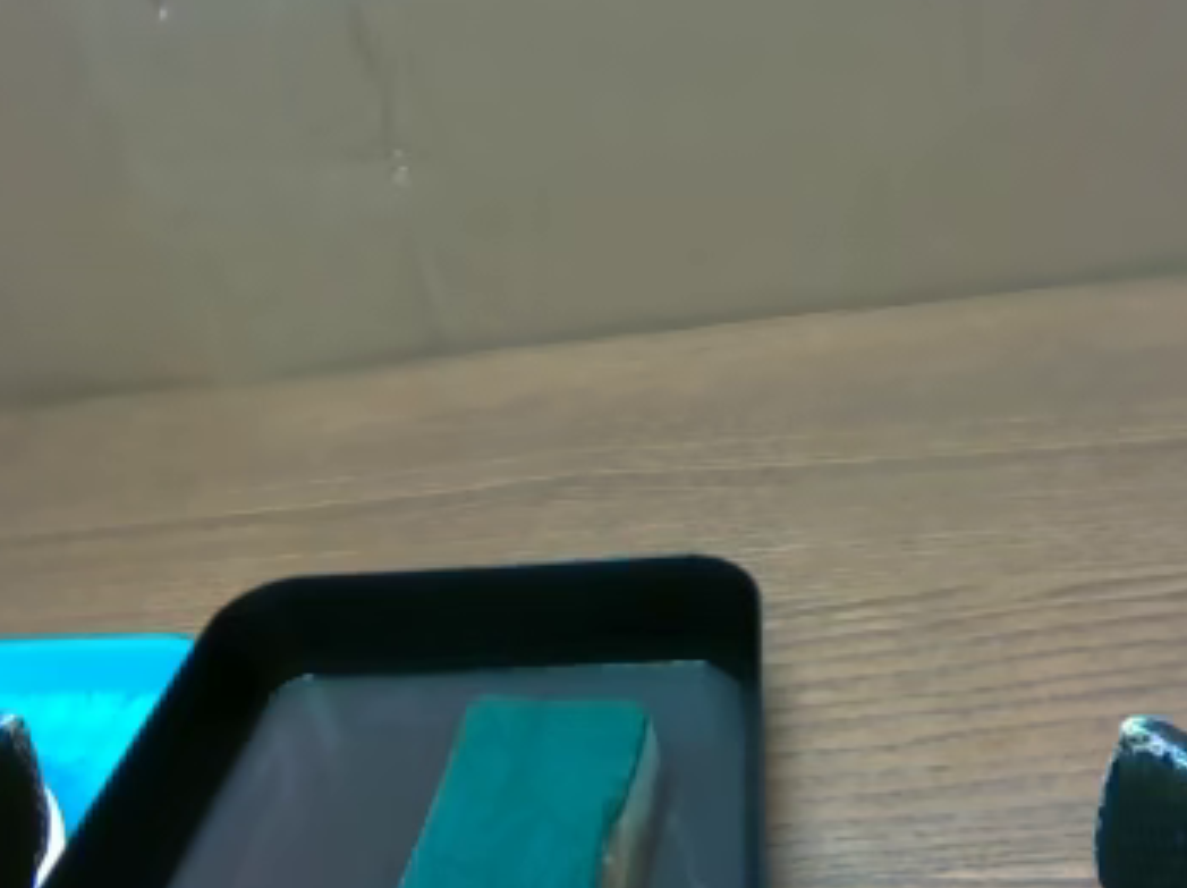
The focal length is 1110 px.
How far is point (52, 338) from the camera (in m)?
0.690
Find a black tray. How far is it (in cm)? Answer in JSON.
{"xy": [222, 882], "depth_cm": 32.2}
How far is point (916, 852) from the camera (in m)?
0.294
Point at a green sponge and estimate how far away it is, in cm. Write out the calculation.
Position in the image: (525, 872)
Edges: (420, 841), (641, 847)
Apparent size = √((641 − 420)² + (847 − 841)²) = 221 px
Real size ≈ 5.8 cm
Depth = focal length × real size / apparent size = 1110 × 5.8 / 221 = 29.1 cm
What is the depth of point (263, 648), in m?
0.389
